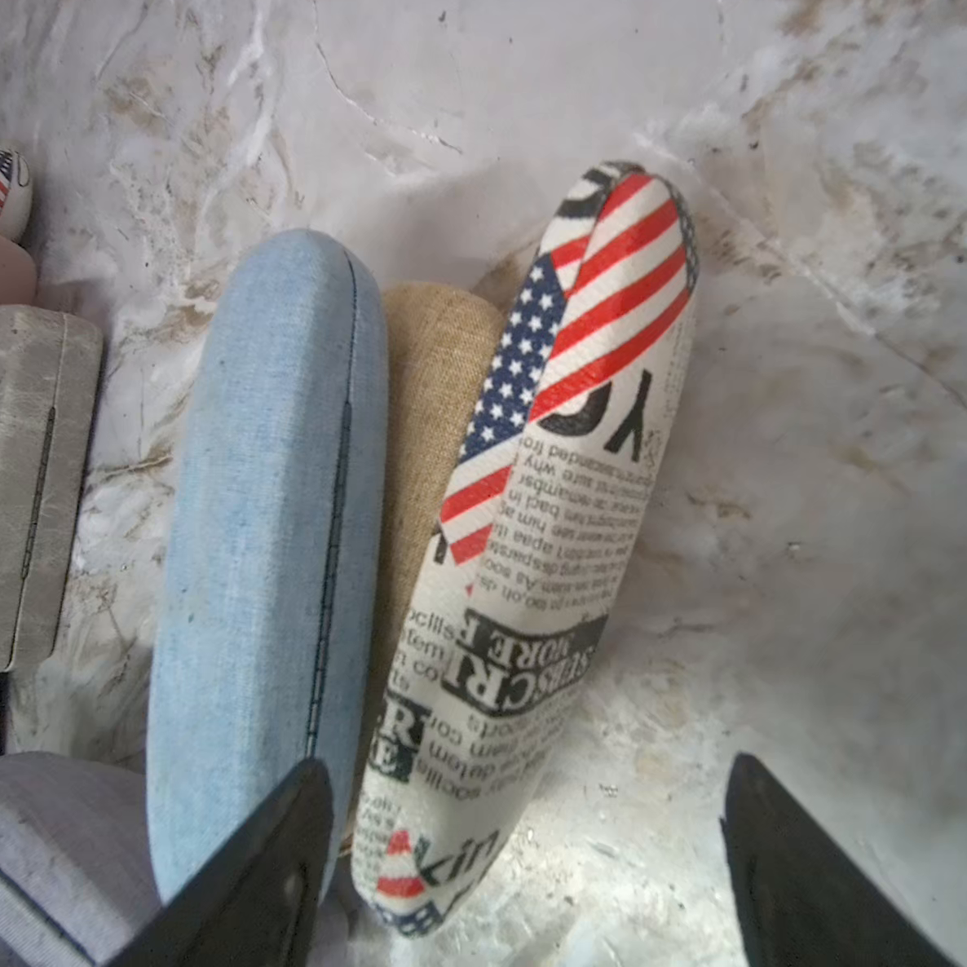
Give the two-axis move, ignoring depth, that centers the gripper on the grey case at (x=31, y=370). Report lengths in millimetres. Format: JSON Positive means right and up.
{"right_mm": -228, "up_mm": 16}
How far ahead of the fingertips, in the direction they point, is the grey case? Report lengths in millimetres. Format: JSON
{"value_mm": 178}
